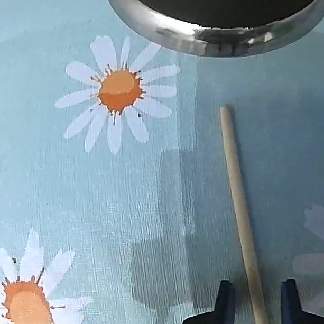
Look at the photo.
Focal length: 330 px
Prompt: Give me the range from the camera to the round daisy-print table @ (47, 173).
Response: 13.9cm

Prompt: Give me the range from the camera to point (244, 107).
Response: 13.5cm

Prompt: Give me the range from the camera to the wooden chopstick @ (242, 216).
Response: 12.7cm

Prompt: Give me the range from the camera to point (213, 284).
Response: 12.4cm

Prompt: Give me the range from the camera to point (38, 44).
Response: 15.2cm

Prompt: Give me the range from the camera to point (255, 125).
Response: 13.3cm

